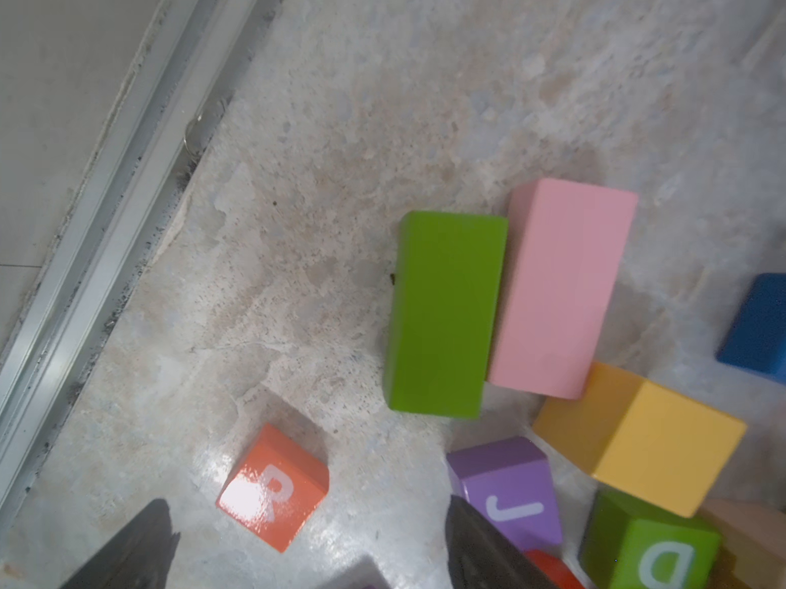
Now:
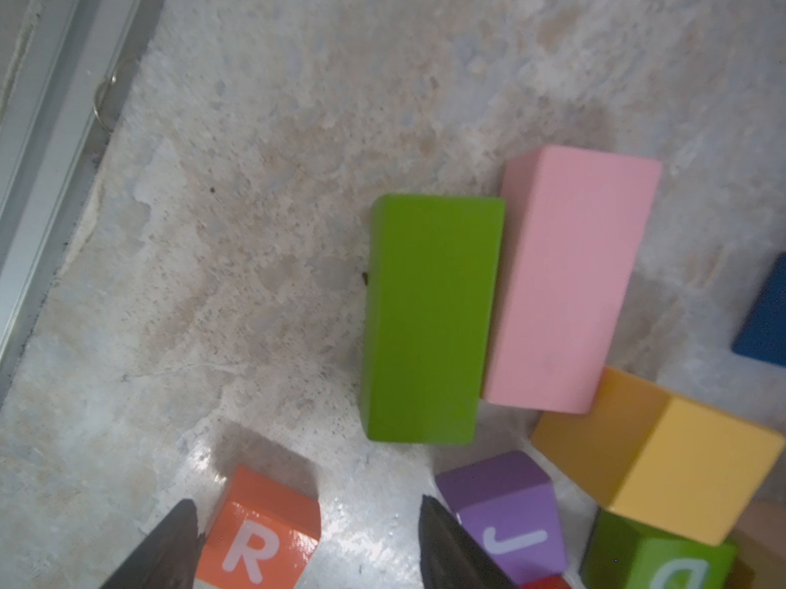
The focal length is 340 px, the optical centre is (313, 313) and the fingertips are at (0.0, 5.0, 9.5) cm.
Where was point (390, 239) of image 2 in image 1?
[413, 246]
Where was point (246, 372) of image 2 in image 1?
[290, 351]
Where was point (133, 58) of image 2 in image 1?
[218, 102]
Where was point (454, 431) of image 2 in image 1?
[463, 408]
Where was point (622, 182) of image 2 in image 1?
[605, 209]
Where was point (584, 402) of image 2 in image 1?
[575, 389]
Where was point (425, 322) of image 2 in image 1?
[439, 313]
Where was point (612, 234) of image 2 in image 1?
[597, 250]
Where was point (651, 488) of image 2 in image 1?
[627, 459]
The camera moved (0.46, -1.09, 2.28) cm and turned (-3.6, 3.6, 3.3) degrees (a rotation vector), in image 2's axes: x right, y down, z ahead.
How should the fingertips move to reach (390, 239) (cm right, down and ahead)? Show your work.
Same point in image 1: (413, 246)
Lens distortion: small
Without the rotation = (413, 246) rotated by (3.6, -3.6, -3.3) degrees = (387, 220)
Shift in y = 220 - 239 = -19 px
Pixels from centre = 220 - 313 = -93 px
Depth = (focal length · move down - pixels from centre · move ahead) / shift = (340 · (-1.09) - (-93) · 2.28) / (-19) = (-370.6 - (-212.04)) / (-19) = -158.56 / (-19) = 8.3 cm
Right of the camera = (x - centre x) · depth / focal length = (390 - 313) · 8.3 / 340 = 1.9 cm
Down from the camera = (y - centre y) · depth / focal length = (239 - 313) · 8.3 / 340 = -1.8 cm
Offset = (right, down, depth) - fingertips = (1.9, -1.8, 8.3) - (0.0, 5.0, 9.5) = (1.9, -6.8, -1.2) cm
Between the fingers? no
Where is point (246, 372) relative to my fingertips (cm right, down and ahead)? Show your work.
Same point in image 1: (290, 351)
Lens distortion: small
Without the rotation = (290, 351) rotated by (3.6, -3.6, -3.3) degrees = (270, 332)
Shift in y = 332 - 372 = -40 px
Pixels from centre = 332 - 313 = 19 px
Depth = (focal length · move down - pixels from centre · move ahead) / shift = (340 · (-1.09) - 19 · 2.28) / (-40) = (-370.6 - 43.32) / (-40) = -413.92 / (-40) = 10.3 cm
Right of the camera = (x - centre x) · depth / focal length = (246 - 313) · 10.3 / 340 = -2.0 cm
Down from the camera = (y - centre y) · depth / focal length = (372 - 313) · 10.3 / 340 = 1.8 cm
Offset = (right, down, depth) - fingertips = (-2.0, 1.8, 10.3) - (0.0, 5.0, 9.5) = (-2.0, -3.2, 0.8) cm
Between the fingers? no
